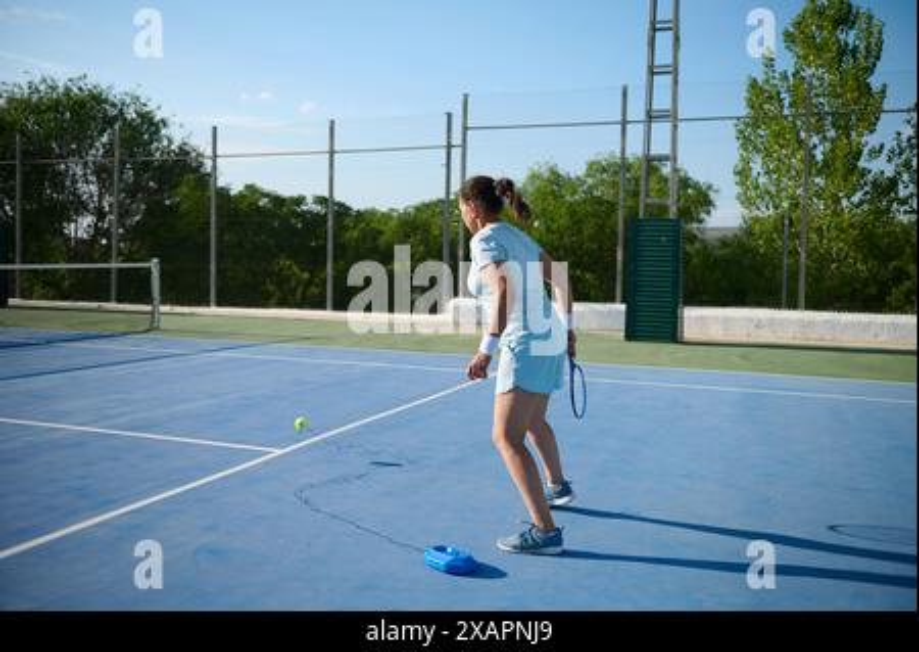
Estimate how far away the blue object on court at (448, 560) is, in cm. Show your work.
Opposite edges: (424, 552), (477, 568)
Physical size ≈ 25.8 cm
Apparent size = sqrt((477 - 424)^2 + (568 - 552)^2) = 55 px
Focal length ≈ 760 px
Depth = focal length * physical size / apparent size = 760 * 25.8 / 55 = 356.5 cm
